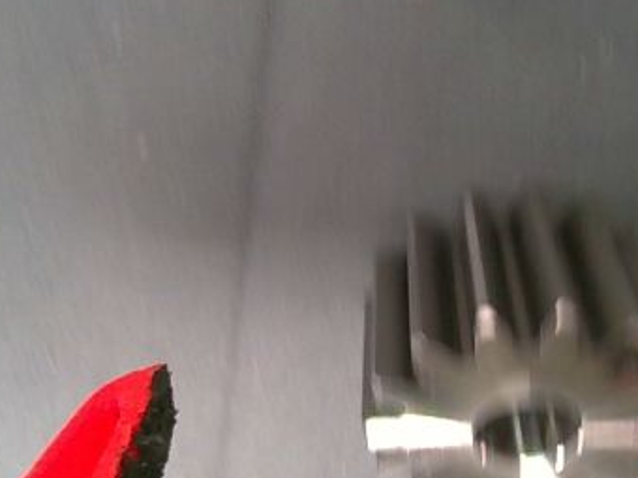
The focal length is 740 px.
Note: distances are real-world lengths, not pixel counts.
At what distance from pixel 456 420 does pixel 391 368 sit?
1.2 cm

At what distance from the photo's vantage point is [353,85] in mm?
112

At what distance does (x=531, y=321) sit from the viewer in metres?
0.11

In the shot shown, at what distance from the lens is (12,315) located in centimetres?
14.7

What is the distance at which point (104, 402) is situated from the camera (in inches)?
3.44

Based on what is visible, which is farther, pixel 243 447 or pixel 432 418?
pixel 243 447

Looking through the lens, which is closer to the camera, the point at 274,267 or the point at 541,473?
the point at 541,473

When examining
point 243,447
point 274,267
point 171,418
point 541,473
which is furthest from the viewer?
point 243,447

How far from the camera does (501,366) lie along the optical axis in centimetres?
10.5

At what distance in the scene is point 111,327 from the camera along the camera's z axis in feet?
0.48

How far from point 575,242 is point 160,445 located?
7.5 centimetres

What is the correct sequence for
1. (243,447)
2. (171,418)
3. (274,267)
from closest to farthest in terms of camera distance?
(171,418) → (274,267) → (243,447)

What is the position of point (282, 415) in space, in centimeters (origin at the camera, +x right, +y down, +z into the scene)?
(-0.8, 3.9, 16.1)

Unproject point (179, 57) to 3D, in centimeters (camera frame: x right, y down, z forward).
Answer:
(-2.1, -2.7, 11.0)

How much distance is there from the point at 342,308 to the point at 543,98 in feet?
0.18

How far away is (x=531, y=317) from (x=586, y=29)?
43mm

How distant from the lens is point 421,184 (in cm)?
12.2

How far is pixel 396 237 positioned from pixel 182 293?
43mm

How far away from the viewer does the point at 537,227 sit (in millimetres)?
120

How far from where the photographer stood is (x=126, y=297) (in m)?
0.14

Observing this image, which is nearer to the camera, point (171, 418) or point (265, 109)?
point (171, 418)

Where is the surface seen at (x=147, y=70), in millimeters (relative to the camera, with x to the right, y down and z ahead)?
(-26, -26, 112)
